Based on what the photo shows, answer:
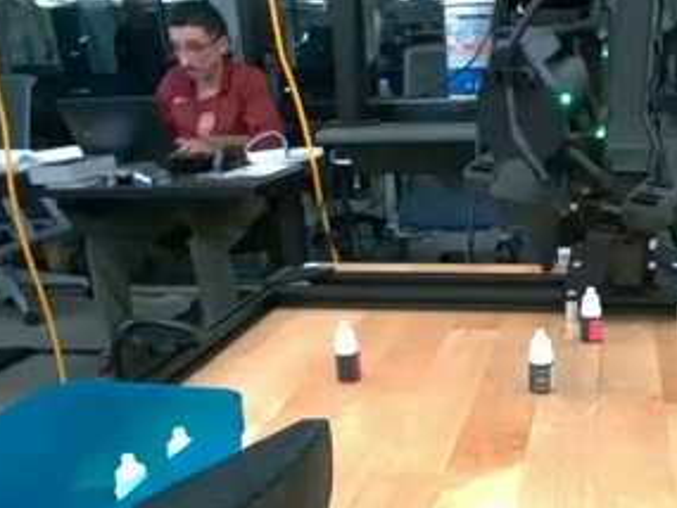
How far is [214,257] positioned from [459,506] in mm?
1783

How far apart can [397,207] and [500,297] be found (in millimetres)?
1697

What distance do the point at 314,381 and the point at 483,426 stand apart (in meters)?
0.16

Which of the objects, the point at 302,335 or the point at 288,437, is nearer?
the point at 288,437

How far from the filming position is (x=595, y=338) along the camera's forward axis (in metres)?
0.65

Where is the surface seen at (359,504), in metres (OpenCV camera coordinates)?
(0.012, 0.145, 0.442)

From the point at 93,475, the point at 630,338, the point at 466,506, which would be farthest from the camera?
the point at 630,338

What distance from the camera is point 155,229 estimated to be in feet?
7.43

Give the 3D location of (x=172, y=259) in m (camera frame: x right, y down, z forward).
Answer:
(-0.548, 0.027, 2.794)

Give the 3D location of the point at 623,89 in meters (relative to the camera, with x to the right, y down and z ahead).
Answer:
(0.220, -0.130, 0.578)

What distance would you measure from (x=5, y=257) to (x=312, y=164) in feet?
5.97

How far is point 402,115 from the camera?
1.22 m

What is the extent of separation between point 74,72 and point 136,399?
343.9 cm

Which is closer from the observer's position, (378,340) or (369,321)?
(378,340)

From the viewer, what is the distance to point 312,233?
221.8cm

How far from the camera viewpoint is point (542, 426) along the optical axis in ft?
1.66

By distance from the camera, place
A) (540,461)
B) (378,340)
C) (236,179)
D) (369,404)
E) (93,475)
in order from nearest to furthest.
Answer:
(540,461), (93,475), (369,404), (378,340), (236,179)

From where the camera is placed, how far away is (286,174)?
2.15m

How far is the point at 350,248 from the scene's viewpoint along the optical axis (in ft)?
7.49

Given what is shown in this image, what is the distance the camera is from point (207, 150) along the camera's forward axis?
2230mm

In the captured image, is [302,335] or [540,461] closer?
[540,461]

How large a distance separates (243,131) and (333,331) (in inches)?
66.81

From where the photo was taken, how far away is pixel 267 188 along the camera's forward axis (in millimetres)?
2090
